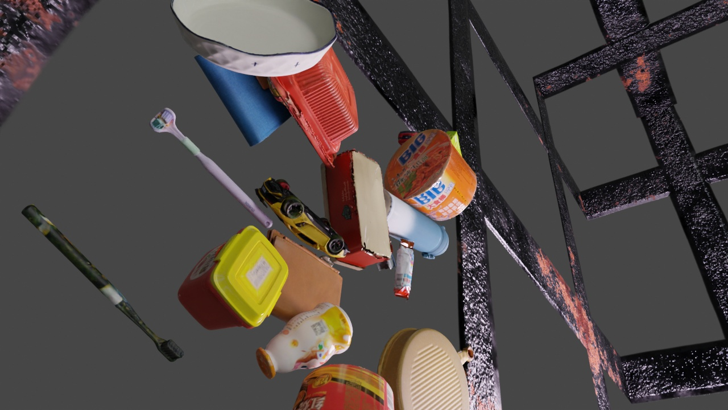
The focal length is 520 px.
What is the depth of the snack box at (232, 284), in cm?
53.1
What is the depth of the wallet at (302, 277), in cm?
65.7
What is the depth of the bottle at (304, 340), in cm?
59.2
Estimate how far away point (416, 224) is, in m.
0.893
